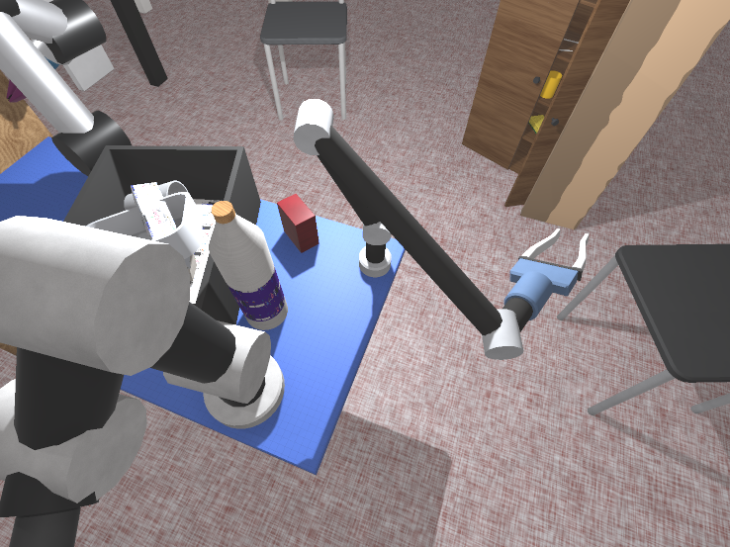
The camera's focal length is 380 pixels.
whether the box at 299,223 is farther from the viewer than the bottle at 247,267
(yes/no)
Yes.
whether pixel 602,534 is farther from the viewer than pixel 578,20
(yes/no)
No.
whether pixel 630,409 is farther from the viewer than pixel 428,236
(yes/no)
Yes.
